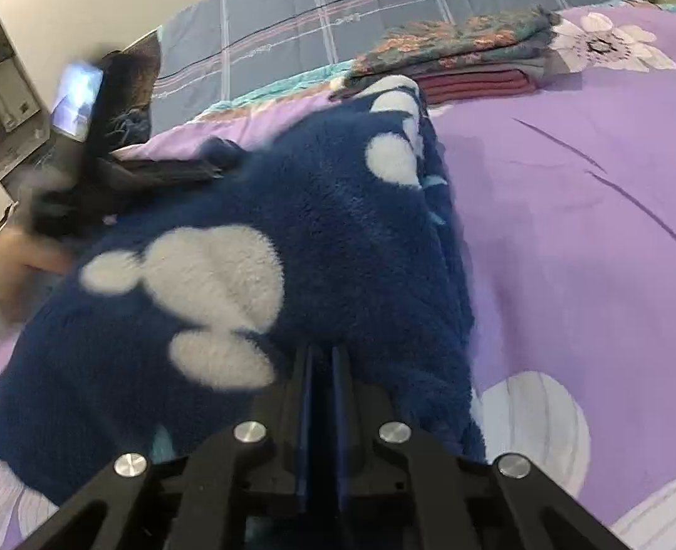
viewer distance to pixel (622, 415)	10.1 cm
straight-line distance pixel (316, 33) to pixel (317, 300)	100.8 cm
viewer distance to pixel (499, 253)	17.5 cm
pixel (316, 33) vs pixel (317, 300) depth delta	76.5 cm
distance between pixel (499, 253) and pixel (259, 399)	13.6 cm
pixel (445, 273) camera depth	13.2 cm
